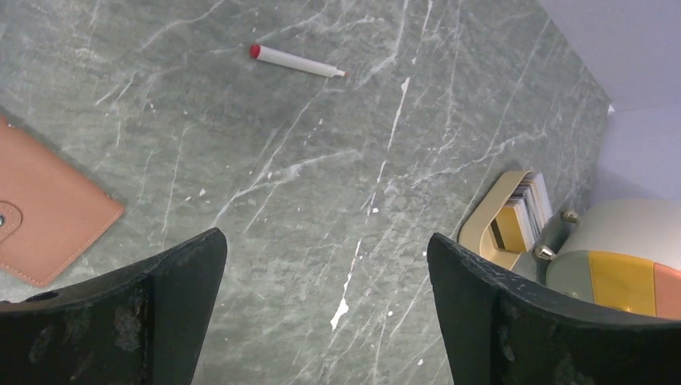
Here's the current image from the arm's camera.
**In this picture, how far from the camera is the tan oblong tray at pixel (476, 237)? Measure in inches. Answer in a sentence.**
The depth of the tan oblong tray is 19.4 inches.

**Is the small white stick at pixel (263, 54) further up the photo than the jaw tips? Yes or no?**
Yes.

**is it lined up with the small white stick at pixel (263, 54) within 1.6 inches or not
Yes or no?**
no

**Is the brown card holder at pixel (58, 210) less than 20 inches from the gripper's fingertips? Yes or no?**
yes

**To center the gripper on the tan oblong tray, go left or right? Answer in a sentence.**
To reach the tan oblong tray, the hand has to go right.

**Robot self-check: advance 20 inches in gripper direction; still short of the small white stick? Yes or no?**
no

